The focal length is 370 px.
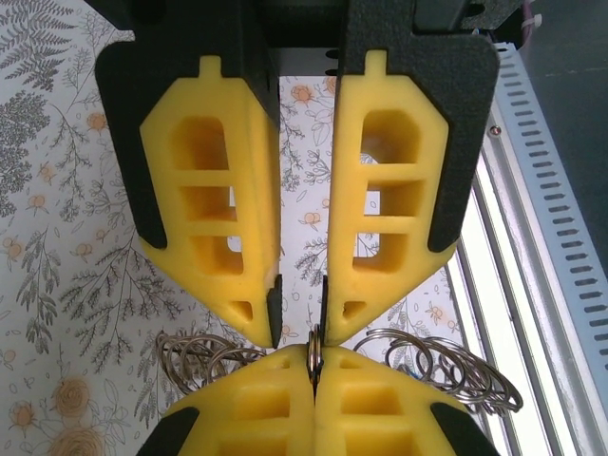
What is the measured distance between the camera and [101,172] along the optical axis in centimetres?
34.4

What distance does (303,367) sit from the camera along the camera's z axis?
7.8 cm

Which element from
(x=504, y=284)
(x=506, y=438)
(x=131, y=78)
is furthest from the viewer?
(x=504, y=284)

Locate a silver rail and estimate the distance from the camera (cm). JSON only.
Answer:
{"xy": [528, 237], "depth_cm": 31.7}

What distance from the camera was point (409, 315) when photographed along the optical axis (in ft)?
0.988

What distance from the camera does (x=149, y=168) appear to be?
0.236 feet

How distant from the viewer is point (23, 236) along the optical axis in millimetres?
328

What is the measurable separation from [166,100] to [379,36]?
3.9cm

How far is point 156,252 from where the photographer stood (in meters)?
0.079

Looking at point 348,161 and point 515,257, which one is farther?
point 515,257

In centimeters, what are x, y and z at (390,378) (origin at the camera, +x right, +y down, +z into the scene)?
(1.6, 2.9, 7.2)

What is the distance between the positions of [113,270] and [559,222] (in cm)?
39.0

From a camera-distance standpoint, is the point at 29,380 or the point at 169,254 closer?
the point at 169,254

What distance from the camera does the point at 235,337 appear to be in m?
0.299

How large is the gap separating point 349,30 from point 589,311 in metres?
0.341

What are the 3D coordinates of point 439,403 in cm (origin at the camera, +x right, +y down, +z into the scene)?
(2.3, 3.0, 6.3)

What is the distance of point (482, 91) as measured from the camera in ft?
0.212
